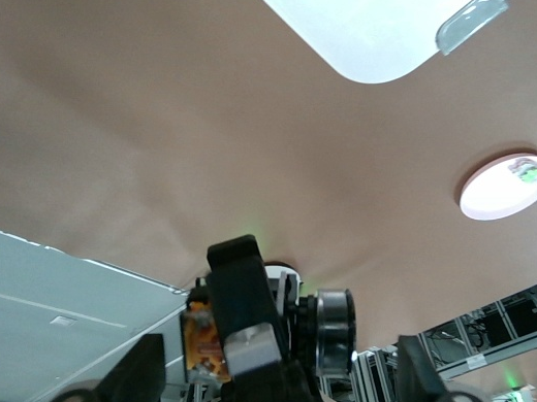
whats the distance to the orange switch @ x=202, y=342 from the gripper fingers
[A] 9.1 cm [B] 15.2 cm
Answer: [B]
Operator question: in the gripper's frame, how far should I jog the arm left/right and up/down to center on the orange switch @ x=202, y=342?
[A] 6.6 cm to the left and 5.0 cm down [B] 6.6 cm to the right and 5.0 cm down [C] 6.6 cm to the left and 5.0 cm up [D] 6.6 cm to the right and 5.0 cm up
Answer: [A]
